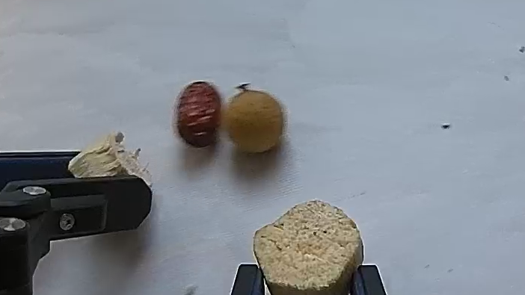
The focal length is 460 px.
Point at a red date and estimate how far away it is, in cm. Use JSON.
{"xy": [197, 113], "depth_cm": 17.5}
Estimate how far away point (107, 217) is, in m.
0.141
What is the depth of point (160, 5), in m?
0.252
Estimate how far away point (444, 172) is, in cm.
15.4
